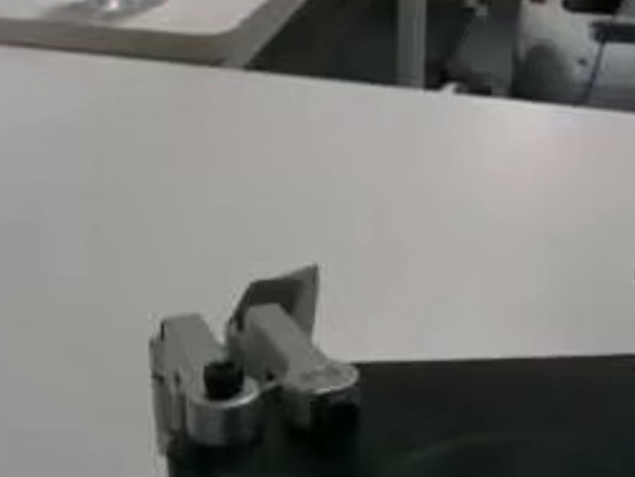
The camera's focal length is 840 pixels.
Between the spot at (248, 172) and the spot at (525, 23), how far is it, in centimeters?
Somewhere around 190.9 cm.
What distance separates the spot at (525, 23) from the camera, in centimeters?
The camera is 223.9 cm from the spot at (525, 23).
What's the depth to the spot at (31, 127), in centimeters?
I'd say 57.9 cm.
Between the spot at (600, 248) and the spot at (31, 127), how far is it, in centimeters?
I'd say 36.9 cm.
